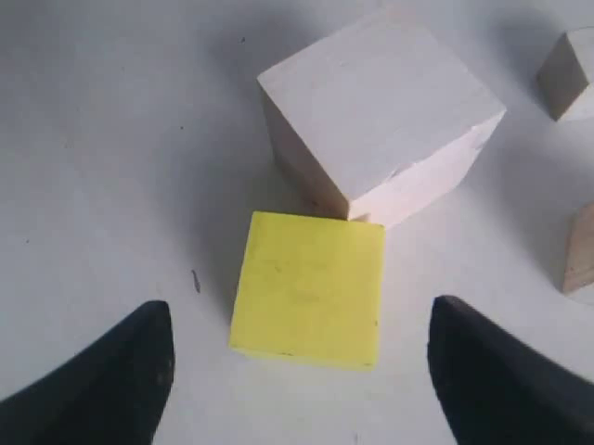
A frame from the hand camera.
(1) Answer right or left: where is the medium wooden cube seen at (566, 74) relative to the yellow cube seen at (308, 300) in the photo?
Solution: Right.
(2) to avoid bumping into the large pale wooden cube seen at (380, 120), should the gripper go left or right?
Solution: Left.
(3) To reach the yellow cube seen at (308, 300) in this image, which way should the medium wooden cube seen at (566, 74) go vertically?
Solution: Down.
(4) To place the large pale wooden cube seen at (380, 120) at the yellow cube seen at (308, 300), would a person move it down or up in the picture?
Solution: Down.
